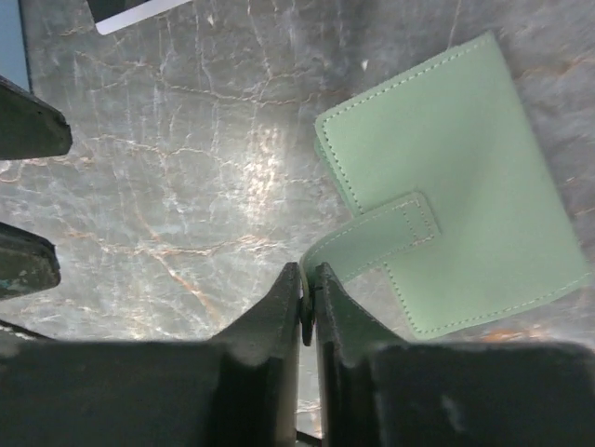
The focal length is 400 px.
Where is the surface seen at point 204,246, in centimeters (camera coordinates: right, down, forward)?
(-5.1, 1.3, 22.4)

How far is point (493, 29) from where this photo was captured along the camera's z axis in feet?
0.490

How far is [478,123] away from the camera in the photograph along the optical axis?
0.145 meters

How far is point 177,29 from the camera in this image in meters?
0.187

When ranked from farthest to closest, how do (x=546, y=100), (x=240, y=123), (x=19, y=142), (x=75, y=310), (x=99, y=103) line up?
(x=75, y=310) → (x=99, y=103) → (x=240, y=123) → (x=546, y=100) → (x=19, y=142)

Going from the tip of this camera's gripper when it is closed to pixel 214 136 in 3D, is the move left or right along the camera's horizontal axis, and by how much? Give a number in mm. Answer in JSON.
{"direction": "left", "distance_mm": 45}

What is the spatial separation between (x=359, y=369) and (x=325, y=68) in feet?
0.522

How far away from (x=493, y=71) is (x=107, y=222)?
0.701ft

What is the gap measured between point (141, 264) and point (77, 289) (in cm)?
5.9

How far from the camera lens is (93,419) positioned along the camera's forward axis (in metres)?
0.031

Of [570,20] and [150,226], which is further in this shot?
[150,226]

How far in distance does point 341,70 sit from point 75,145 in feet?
0.507

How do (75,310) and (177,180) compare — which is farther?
(75,310)

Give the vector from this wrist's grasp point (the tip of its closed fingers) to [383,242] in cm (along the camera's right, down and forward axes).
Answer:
(2.9, -1.0, 0.5)

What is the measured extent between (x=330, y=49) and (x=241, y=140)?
0.059 metres

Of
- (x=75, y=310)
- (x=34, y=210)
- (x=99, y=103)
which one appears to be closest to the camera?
(x=99, y=103)

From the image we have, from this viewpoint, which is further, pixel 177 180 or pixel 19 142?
pixel 177 180

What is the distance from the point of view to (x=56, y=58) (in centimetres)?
21.1

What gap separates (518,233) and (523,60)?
0.066 m

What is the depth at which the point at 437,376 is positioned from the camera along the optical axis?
3.2cm

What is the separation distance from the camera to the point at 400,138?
0.149m

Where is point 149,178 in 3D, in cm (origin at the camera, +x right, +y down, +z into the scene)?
(-8.0, -2.4, 22.0)

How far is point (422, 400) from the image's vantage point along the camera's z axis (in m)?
0.031

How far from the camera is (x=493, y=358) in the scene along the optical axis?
33mm

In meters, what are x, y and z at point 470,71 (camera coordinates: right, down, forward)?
(0.063, -0.055, 0.142)

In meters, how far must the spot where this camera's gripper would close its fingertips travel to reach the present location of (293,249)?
0.059

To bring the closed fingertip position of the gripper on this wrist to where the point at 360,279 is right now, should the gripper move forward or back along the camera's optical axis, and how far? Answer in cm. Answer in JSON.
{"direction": "forward", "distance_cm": 5.3}
